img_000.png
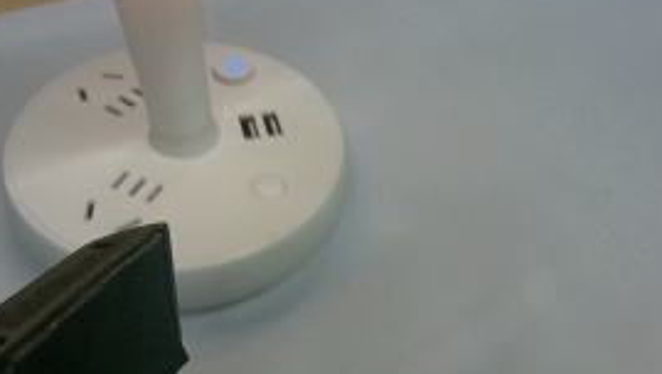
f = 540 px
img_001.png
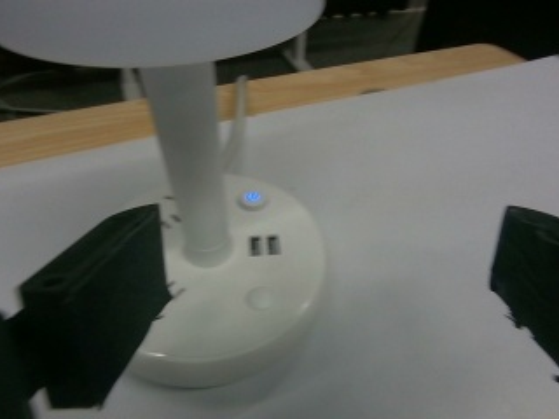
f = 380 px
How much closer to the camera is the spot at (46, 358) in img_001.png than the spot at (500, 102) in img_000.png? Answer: 0.214 m.
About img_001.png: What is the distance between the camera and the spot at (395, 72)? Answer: Around 0.441 m.
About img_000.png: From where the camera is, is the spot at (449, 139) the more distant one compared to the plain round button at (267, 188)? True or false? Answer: True.
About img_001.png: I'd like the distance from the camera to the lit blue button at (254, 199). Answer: Around 0.211 m.
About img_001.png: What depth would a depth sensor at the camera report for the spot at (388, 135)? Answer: Around 0.317 m.
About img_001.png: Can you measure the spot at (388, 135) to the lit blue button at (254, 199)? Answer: Around 0.161 m.
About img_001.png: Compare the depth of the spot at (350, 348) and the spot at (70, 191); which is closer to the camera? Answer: The spot at (350, 348).
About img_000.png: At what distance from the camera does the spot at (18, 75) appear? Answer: Around 0.262 m.
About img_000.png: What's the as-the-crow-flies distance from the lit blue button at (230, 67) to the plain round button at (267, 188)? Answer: Around 0.064 m.
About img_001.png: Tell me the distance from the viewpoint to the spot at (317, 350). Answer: Around 0.185 m.
